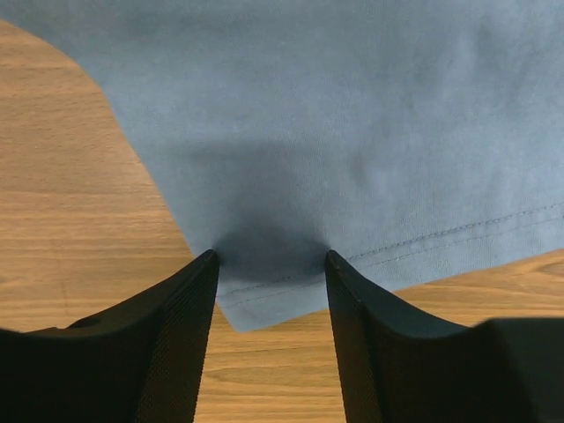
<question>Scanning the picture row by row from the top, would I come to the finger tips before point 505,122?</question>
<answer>no</answer>
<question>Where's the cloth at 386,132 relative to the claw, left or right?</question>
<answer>right</answer>
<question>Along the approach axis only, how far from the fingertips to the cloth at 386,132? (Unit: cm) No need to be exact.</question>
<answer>2 cm</answer>
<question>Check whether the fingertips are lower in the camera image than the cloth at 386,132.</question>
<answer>yes</answer>
